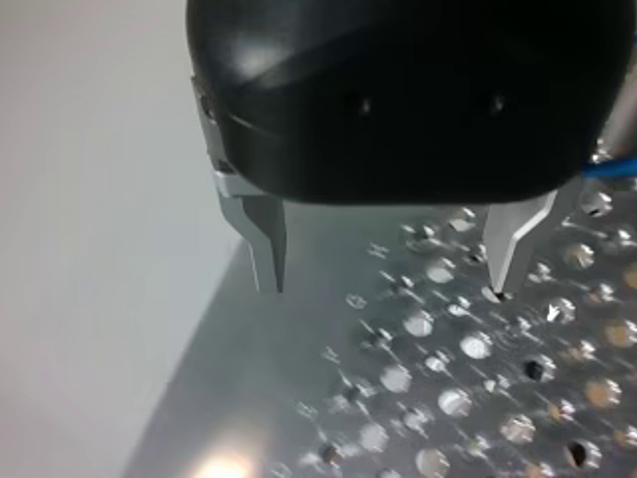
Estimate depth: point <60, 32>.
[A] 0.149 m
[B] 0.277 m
[B]
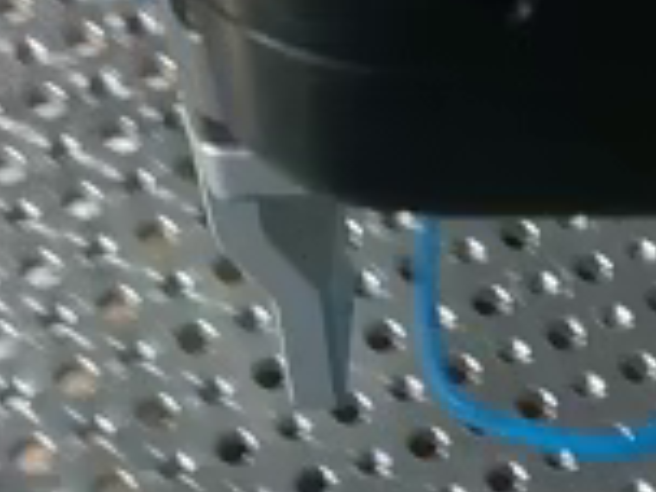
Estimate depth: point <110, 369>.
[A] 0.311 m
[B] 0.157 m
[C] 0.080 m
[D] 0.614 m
[A]
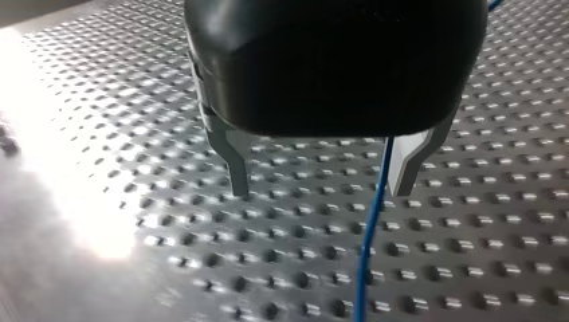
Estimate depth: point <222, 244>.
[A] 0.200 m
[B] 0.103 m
[A]
